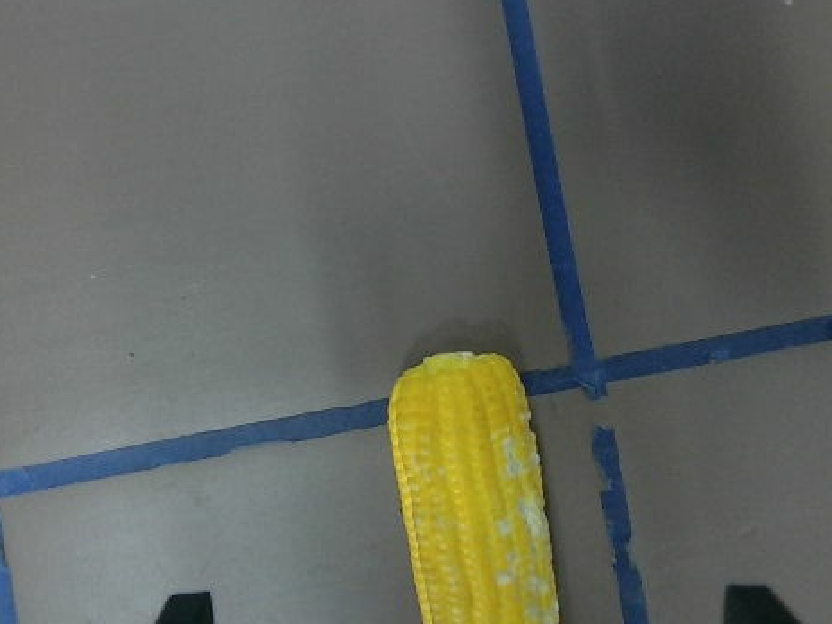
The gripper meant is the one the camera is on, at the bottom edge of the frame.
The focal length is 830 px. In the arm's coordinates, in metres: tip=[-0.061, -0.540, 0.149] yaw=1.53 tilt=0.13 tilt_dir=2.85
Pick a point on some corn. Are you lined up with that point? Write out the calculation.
Corn: at (467, 459)
Spot straight below the gripper: (422, 485)
Error right in the picture ~ 0.016 m
Error up in the picture ~ 0.010 m
Picture right, in the arm's axes = (cos(yaw), sin(yaw)) = (cos(1.53), sin(1.53)) = (0.041, 0.999)
Picture up, in the arm's axes = (-sin(yaw), cos(yaw)) = (-0.999, 0.041)
Move = error right * picture right + error up * picture up = 0.016 * (0.041, 0.999) + 0.010 * (-0.999, 0.041) = (-0.009, 0.016) m
Target = tip + move = (-0.061, -0.540) + (-0.009, 0.016) = (-0.070, -0.524) m
Distance to move = sqrt((-0.009)**2 + 0.016**2) = 0.018 m
Lined up (within 0.02 m)? 0.018 < 0.02, so yes
